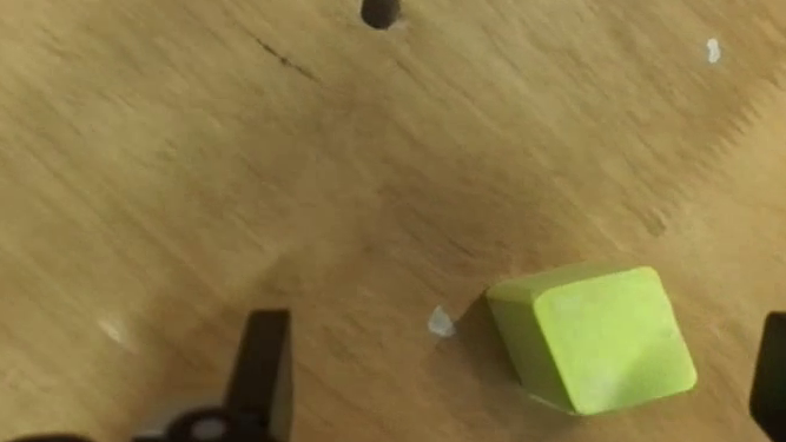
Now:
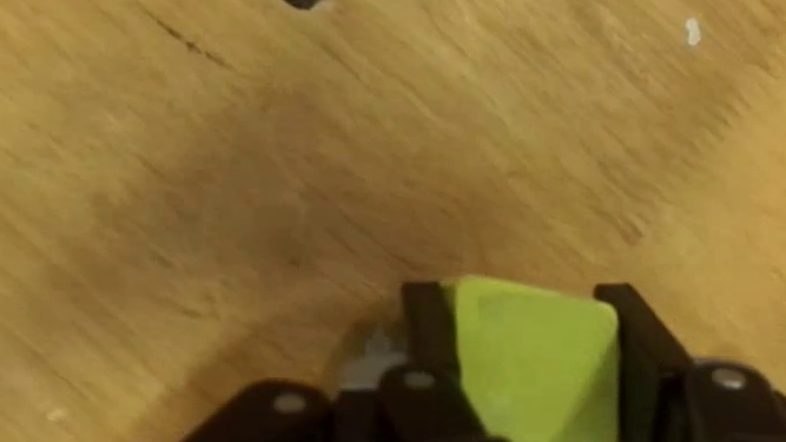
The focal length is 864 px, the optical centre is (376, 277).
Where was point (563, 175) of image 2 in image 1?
[600, 175]
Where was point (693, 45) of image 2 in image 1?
[713, 62]
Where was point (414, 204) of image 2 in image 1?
[472, 200]
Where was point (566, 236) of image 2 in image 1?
[601, 228]
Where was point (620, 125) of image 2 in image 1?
[649, 132]
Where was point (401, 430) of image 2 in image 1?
on the gripper
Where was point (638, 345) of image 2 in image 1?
on the gripper
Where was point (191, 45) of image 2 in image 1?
[283, 60]
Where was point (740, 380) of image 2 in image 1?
on the gripper
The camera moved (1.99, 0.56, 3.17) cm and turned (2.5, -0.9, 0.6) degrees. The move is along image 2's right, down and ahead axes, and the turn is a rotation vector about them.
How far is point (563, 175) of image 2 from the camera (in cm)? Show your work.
In image 1: (600, 175)
Lens distortion: small
With the camera's turn undone = (600, 175) rotated by (-2.5, 0.9, -0.6) degrees = (613, 210)
Parallax in x = 613 - 563 = 50 px
Pixels from centre = 613 - 376 = 237 px
Depth = (focal length · move right - pixels from centre · move ahead) / parallax = (864 · 1.99 - 237 · 3.17) / 50 = (1719.36 - 751.29) / 50 = 968.07 / 50 = 19.4 cm
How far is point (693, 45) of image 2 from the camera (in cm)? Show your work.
In image 1: (713, 62)
Lens distortion: small
With the camera's turn undone = (713, 62) rotated by (-2.5, 0.9, -0.6) degrees = (723, 97)
Parallax in y = 97 - 45 = 52 px
Pixels from centre = 97 - 277 = -180 px
Depth = (focal length · move down - pixels from centre · move ahead) / parallax = (864 · 0.56 - (-180) · 3.17) / 52 = (483.84 - (-570.6)) / 52 = 1054.44 / 52 = 20.3 cm
